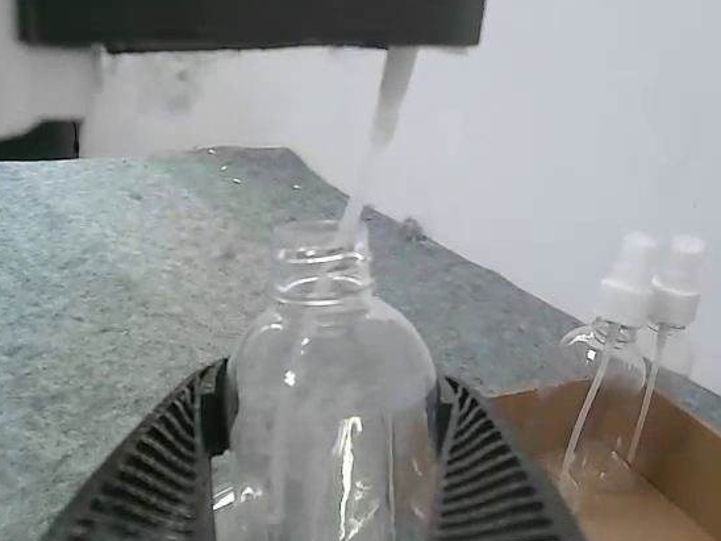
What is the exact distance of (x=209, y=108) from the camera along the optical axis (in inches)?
39.17

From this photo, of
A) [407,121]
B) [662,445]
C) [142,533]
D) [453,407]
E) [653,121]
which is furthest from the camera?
[407,121]

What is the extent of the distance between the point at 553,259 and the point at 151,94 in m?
0.896

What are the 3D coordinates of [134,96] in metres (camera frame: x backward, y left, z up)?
(-1.211, 0.462, 0.356)

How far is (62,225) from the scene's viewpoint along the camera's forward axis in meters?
0.546

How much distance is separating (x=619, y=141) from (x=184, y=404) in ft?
1.570

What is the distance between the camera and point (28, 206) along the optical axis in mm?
565

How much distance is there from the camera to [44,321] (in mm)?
426

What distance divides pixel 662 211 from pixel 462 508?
1.527 ft

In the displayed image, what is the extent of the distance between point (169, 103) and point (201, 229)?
24.10 inches

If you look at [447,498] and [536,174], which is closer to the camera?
[447,498]

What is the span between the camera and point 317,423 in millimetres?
113

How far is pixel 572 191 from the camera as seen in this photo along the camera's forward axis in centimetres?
53.7

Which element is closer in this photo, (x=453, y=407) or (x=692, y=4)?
(x=453, y=407)

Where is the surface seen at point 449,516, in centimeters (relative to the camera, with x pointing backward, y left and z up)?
(-8.6, -1.3, -3.5)

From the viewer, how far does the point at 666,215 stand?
48.2 cm

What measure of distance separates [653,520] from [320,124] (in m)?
0.592

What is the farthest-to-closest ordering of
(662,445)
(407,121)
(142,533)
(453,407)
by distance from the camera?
(407,121)
(662,445)
(453,407)
(142,533)

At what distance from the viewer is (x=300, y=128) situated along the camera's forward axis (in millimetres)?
812

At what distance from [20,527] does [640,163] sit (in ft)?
1.618

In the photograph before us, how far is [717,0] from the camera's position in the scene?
428mm

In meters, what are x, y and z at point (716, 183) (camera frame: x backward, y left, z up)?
(-0.452, -0.269, 0.066)
